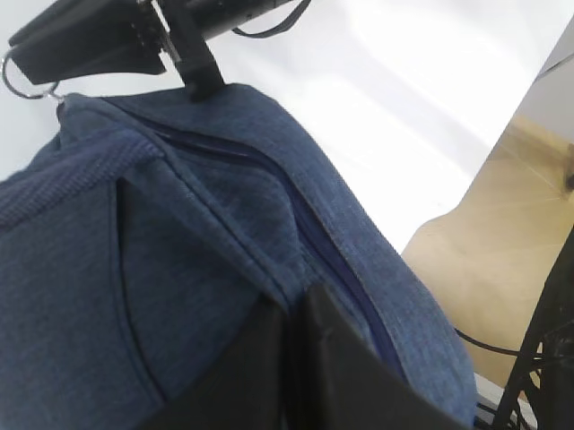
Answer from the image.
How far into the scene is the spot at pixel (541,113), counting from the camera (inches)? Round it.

Depth: 53 inches.

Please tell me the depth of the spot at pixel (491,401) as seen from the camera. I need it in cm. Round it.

Close to 61 centimetres.

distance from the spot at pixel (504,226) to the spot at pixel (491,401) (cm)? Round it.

Close to 86 centimetres.

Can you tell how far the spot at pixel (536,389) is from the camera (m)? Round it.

About 0.52 metres.

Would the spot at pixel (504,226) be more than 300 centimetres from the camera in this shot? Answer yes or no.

No

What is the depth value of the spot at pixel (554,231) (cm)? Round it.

Its depth is about 139 centimetres.

